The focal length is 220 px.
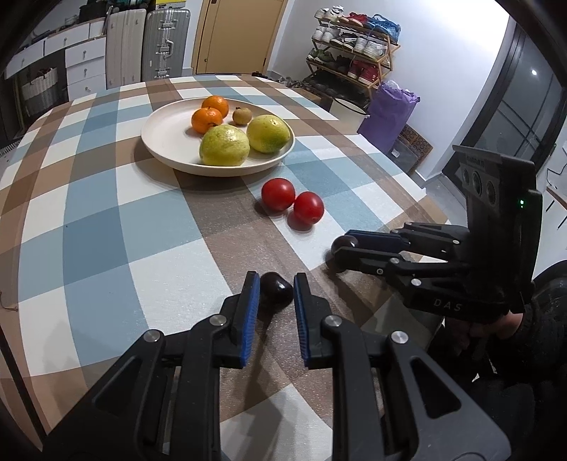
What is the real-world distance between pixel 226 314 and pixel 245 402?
0.072 meters

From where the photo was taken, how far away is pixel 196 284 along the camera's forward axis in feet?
0.469

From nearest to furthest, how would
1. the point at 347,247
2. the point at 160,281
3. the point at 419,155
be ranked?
1. the point at 160,281
2. the point at 347,247
3. the point at 419,155

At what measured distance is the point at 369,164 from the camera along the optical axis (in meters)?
0.342

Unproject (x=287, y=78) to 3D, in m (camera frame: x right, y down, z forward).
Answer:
(0.100, -1.455, 1.865)

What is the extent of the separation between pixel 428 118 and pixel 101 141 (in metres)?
1.686

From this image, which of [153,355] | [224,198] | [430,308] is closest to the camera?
[153,355]

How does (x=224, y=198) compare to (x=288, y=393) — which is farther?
(x=224, y=198)

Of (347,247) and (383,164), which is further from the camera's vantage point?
(383,164)

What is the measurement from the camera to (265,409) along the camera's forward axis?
0.099 m

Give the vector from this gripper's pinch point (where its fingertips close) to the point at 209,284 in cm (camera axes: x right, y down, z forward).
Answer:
(-4.8, 1.0, 1.6)

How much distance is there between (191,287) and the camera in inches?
5.55

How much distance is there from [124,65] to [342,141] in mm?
1739

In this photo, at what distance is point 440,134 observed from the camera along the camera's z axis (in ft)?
3.573

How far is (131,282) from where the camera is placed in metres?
0.127

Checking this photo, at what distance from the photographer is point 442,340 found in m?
0.143

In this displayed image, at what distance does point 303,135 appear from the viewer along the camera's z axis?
341mm

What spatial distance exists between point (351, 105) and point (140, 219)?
4.811ft

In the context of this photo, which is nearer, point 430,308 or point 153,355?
point 153,355

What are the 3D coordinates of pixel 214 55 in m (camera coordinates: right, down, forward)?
(-0.661, -1.760, 1.741)

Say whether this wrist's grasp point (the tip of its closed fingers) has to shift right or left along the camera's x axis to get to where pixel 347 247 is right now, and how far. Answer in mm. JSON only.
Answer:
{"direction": "right", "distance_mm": 56}

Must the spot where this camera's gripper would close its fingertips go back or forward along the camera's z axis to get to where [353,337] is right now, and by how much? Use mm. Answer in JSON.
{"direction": "back", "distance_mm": 62}

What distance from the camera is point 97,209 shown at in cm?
15.2

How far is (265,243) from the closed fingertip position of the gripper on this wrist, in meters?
0.056

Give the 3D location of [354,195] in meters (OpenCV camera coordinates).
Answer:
(0.099, -0.035, 0.267)

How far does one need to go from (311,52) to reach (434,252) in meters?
1.870

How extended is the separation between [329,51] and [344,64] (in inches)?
8.66
